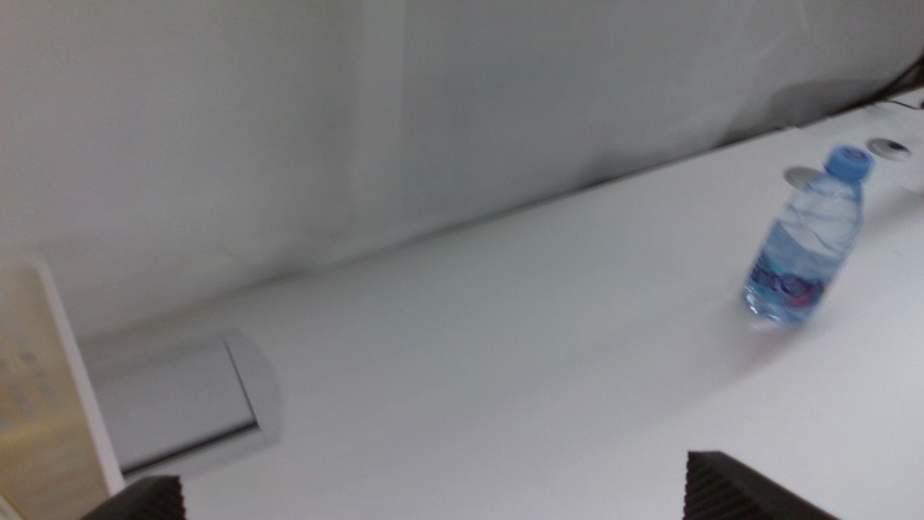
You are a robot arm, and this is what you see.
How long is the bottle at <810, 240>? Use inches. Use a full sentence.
The span of the bottle at <810, 240> along its longest direction is 5.8 inches.
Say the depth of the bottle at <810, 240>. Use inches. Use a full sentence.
The z-distance from the camera to the bottle at <810, 240> is 20.5 inches.
